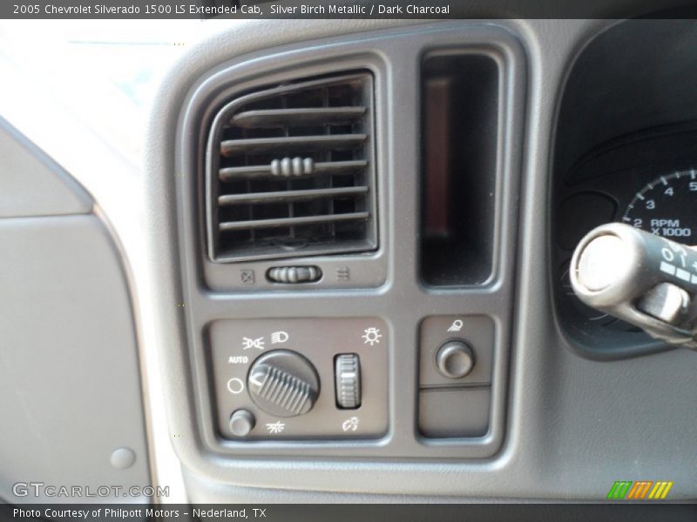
Question: I'm curious how wide the dark vent slot near column 459, row 168 is. Use inches. Format: JSON
Answer: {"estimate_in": 1.5}

Question: How big is the vent slider control near column 294, row 274 along its longest side? Use inches. Format: JSON
Answer: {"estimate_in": 1.1}

Question: Judging by the image, how wide do you think the air vent near column 294, row 172 is? Use inches. Format: JSON
Answer: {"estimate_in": 3.8}

Question: Determine the length of the dark vent slot near column 459, row 168. Use inches. Format: JSON
Answer: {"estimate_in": 4.8}

